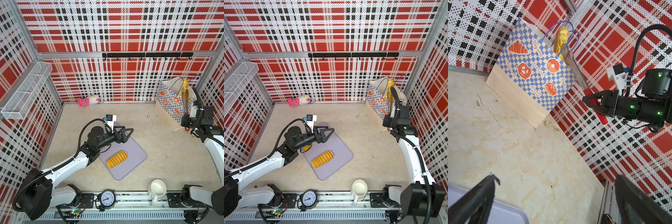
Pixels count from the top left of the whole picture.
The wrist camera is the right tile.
How long is a straight line from the fingertips to the checked paper bag near (532, 77)?
A: 76.9 centimetres
B: 267.3 centimetres
C: 41.3 centimetres
D: 143.4 centimetres
C: 41.3 centimetres
